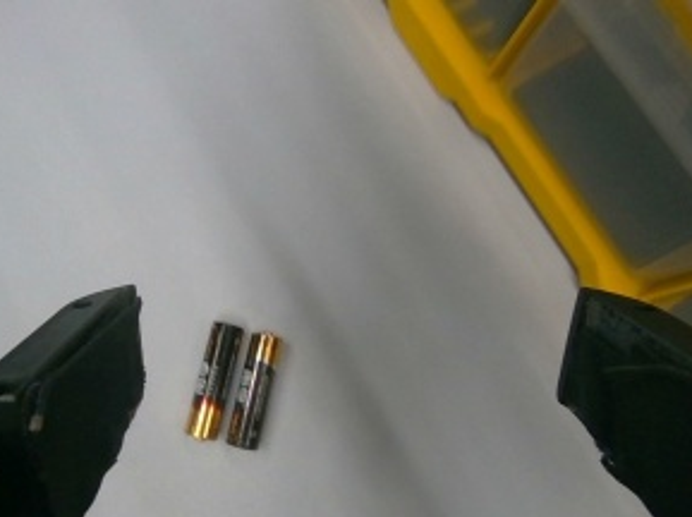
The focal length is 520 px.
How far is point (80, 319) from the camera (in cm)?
8.0
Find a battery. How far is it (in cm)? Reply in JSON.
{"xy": [226, 333], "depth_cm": 22.8}
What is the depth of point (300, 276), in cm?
24.5
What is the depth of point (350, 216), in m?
0.253
